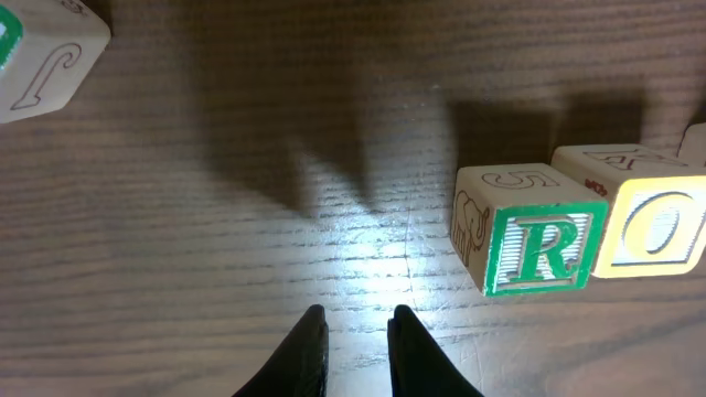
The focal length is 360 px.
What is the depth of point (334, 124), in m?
0.11
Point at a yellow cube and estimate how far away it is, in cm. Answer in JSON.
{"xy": [651, 185], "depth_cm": 8.8}
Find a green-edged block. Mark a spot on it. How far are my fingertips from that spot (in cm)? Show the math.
Where the fingertips would meet: pixel (351, 325), depth: about 9.5 cm
Green-edged block: pixel (545, 237), depth: about 9.2 cm
Forward = object depth - fingertip depth = 9.2 - 9.5 = -0.3 cm
Right of the fingertips: about 5.0 cm
Down from the fingertips: about -2.4 cm
Straight-line distance = sqrt(forward^2 + right^2 + down^2) = sqrt((-0.3)^2 + 5.0^2 + (-2.4)^2) = 5.6 cm
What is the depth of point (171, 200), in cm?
11.4
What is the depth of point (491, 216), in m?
0.09
